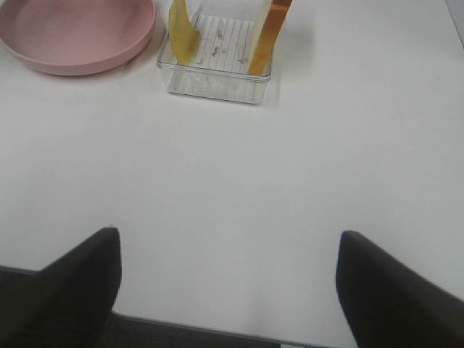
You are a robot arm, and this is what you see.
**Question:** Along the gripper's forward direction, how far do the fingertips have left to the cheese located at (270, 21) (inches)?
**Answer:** 12.9 inches forward.

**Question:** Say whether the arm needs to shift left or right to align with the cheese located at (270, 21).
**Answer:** It's right for the cheese located at (270, 21).

